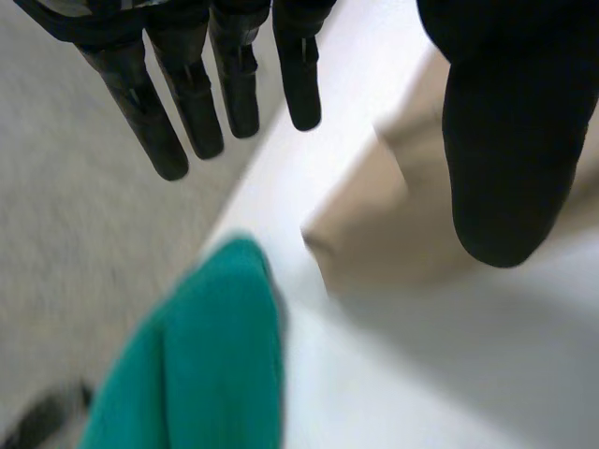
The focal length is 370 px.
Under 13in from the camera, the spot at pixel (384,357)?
Yep
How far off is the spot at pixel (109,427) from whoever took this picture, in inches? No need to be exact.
Looks like 8in.
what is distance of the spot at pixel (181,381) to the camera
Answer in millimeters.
Around 227mm.
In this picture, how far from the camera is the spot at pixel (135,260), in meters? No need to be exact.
It's roughly 0.56m from the lens.
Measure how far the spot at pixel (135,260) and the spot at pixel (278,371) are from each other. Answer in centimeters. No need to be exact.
Around 39cm, point to point.
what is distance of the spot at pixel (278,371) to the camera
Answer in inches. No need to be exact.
Depth: 10in.
